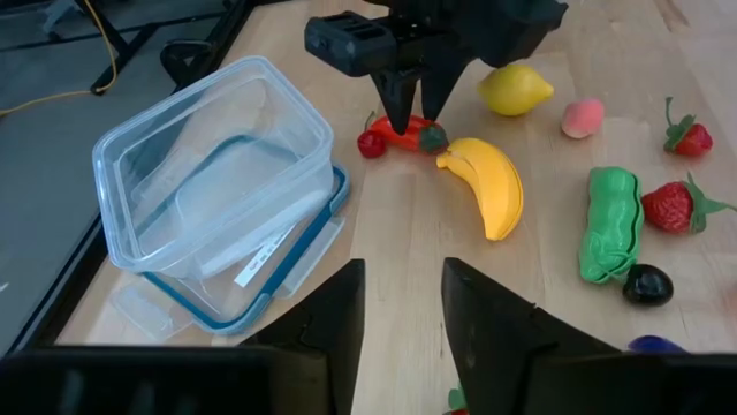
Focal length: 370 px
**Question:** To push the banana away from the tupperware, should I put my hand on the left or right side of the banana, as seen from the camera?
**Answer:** Left.

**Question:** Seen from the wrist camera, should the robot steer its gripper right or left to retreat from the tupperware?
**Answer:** Right.

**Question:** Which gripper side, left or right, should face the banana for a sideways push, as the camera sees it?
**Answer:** Right.

